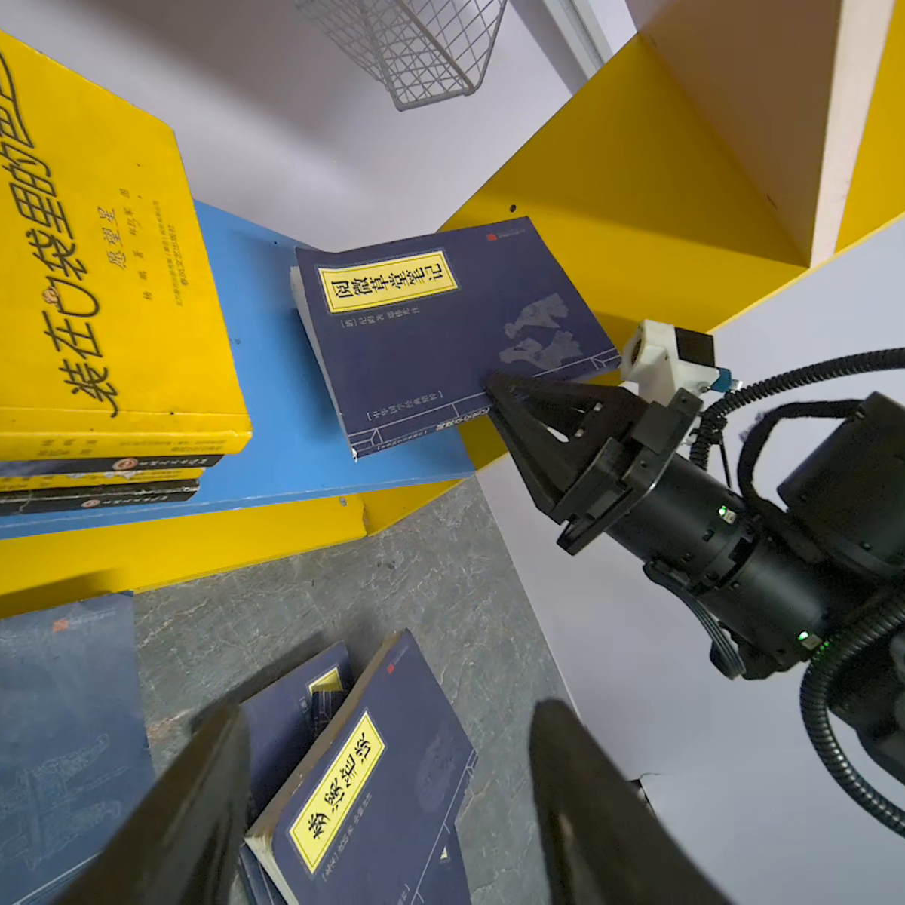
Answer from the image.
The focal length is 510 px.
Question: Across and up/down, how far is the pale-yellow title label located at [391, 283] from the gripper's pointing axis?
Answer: Right 0.8 centimeters, up 3.0 centimeters

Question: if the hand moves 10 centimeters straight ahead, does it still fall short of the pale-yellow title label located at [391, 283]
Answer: Yep

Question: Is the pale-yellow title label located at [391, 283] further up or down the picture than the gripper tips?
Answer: Up

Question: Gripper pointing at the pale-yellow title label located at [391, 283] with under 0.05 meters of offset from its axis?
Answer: Yep

